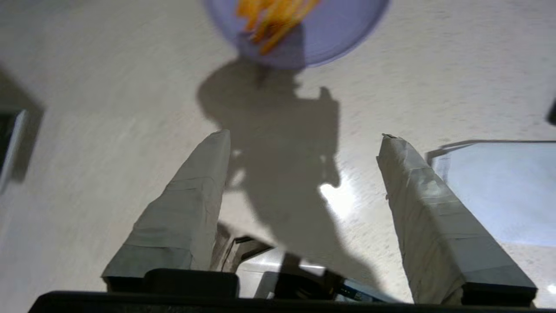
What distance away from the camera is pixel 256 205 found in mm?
325

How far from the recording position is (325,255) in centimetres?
32.3

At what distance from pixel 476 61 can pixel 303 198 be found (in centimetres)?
23.6

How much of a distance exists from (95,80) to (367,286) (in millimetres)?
396

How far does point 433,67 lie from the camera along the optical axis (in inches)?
11.71

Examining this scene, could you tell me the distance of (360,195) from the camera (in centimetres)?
31.4

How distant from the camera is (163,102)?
1.053ft

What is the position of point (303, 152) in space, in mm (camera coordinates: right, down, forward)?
(28, -6, 316)

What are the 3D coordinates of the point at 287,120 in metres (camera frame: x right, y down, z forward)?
(0.010, -0.042, 0.315)

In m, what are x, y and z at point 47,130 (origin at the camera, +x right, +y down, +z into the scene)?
(-0.277, -0.032, 0.331)

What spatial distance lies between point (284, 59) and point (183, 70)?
0.380ft

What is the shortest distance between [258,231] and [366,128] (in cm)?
17.0

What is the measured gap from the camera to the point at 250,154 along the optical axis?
0.321m

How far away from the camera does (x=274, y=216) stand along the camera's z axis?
325 millimetres

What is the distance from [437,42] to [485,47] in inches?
1.96

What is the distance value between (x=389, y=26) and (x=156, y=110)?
0.906 ft

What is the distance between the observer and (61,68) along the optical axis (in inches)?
12.70

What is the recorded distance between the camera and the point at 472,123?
0.973 feet
